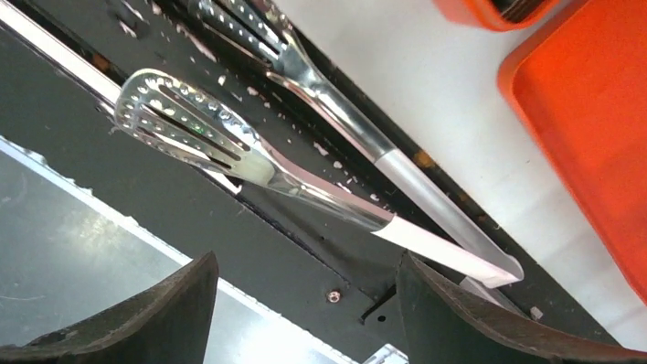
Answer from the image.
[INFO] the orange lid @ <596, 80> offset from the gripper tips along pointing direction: 12.0 cm
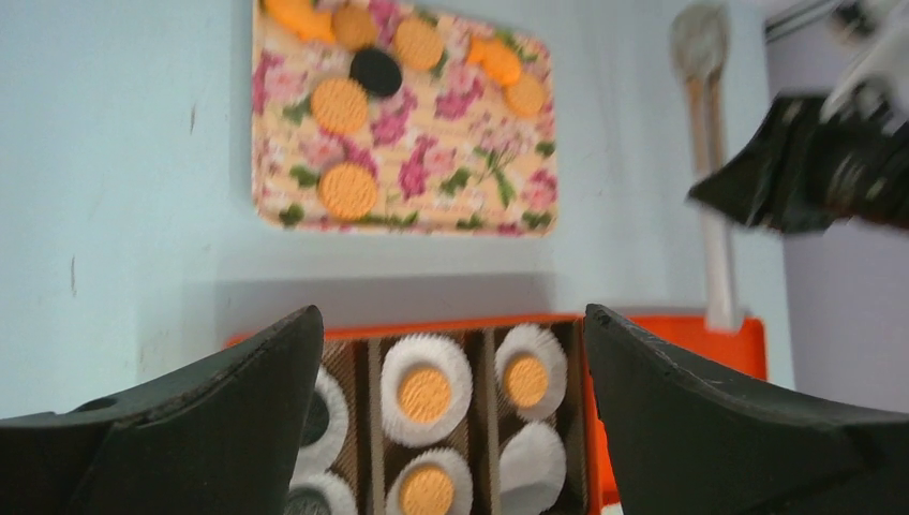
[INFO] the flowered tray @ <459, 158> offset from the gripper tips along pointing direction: 28.3 cm
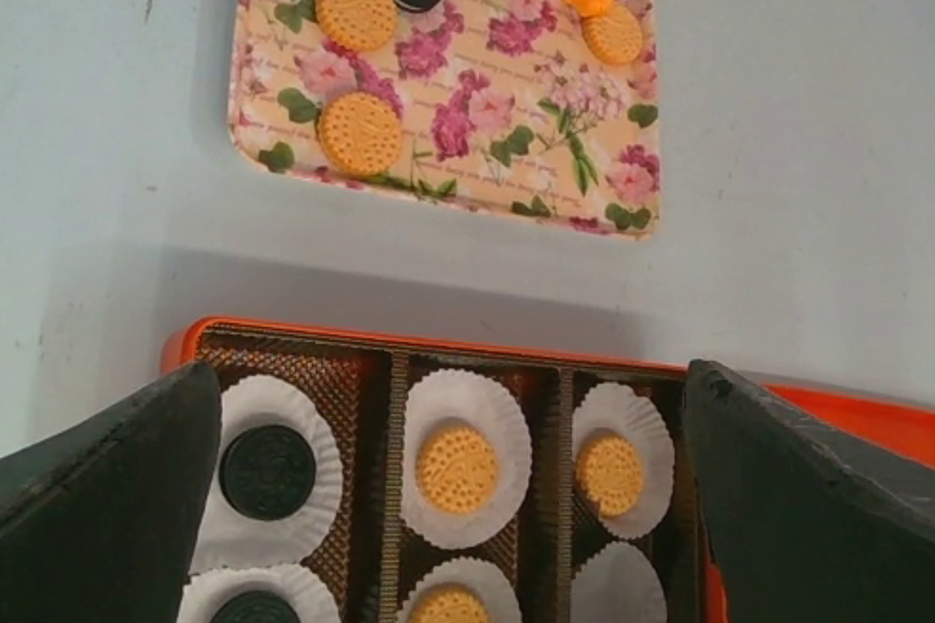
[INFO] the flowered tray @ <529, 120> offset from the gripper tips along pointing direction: 33.7 cm
